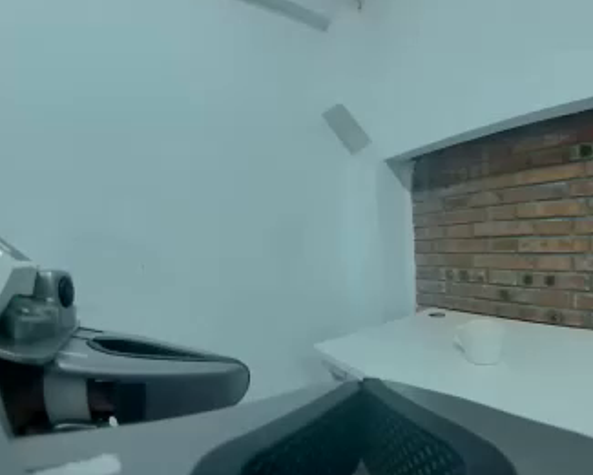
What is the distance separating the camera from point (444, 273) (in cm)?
100.4

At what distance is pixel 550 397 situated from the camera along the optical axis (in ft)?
1.014

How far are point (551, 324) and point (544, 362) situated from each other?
31.0cm

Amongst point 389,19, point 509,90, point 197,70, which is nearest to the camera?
point 509,90

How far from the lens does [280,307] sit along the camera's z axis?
100.3cm

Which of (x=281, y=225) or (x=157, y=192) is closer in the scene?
(x=157, y=192)

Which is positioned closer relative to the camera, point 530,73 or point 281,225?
point 530,73

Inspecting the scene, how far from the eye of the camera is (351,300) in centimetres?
114.0

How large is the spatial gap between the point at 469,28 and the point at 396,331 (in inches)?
43.50

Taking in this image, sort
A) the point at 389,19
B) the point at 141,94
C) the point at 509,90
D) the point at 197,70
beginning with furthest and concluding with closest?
the point at 389,19, the point at 197,70, the point at 141,94, the point at 509,90

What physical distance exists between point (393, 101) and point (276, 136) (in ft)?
1.678

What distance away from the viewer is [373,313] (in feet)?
3.535

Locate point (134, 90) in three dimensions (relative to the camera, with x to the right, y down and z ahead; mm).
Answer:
(-552, -476, 836)

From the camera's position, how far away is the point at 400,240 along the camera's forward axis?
3.713 ft

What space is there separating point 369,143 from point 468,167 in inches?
16.96

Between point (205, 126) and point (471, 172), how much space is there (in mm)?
987

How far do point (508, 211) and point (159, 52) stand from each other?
1.347 meters

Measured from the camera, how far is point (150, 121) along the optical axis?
2.821ft

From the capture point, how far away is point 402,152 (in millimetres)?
1031

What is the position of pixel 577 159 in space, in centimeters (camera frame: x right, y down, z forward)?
(83.2, -25.9, 55.1)

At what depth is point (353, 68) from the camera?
121.8 centimetres

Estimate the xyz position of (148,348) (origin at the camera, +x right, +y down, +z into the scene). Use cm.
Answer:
(-9.7, 6.8, 16.6)

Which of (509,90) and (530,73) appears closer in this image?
(530,73)
